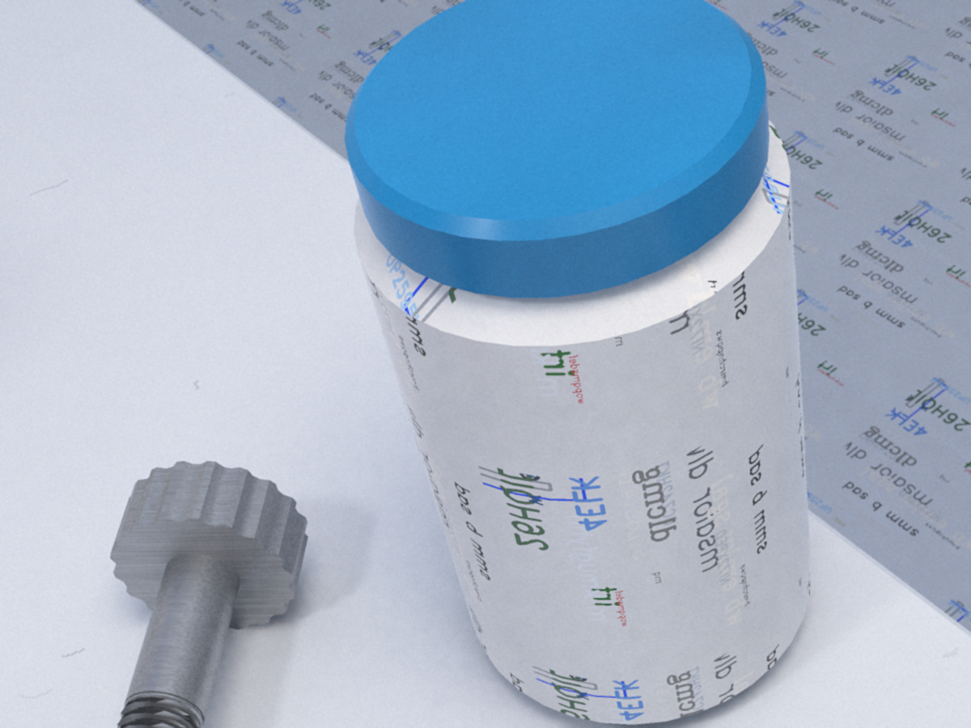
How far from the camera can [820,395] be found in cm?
156.9

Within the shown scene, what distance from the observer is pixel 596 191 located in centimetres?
22.6

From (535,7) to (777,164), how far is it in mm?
46

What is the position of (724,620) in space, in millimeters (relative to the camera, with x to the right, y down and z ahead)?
(43, 46, 290)

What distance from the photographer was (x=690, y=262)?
9.28 inches

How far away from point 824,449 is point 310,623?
1230 millimetres

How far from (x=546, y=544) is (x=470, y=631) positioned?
0.071 meters

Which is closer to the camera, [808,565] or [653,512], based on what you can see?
[653,512]

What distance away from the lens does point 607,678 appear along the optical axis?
0.296 metres

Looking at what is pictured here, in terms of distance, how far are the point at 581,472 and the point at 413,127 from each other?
0.195 ft

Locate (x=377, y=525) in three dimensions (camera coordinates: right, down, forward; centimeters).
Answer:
(-2.4, 3.6, 36.0)

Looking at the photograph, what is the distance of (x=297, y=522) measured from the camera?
0.337 metres

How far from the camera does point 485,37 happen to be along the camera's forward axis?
25.7 cm

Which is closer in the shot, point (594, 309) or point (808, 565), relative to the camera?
point (594, 309)

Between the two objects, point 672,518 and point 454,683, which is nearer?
point 672,518

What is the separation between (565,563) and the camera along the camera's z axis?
0.895 ft

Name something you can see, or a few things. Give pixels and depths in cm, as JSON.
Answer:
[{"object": "jar", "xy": [595, 340], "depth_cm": 23.4}]

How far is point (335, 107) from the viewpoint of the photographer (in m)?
2.041
